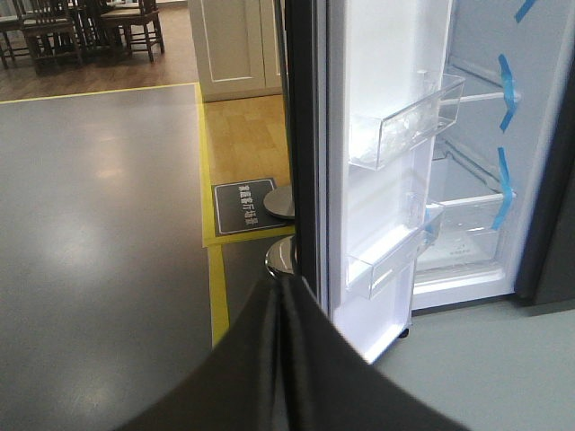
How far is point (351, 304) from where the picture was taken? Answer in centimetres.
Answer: 94.0
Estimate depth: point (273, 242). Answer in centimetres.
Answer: 169.9
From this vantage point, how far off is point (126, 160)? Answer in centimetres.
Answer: 248.6
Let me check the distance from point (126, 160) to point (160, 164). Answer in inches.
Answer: 9.3
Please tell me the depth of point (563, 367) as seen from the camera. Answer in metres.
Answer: 1.132
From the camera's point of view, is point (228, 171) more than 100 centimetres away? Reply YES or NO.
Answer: YES.
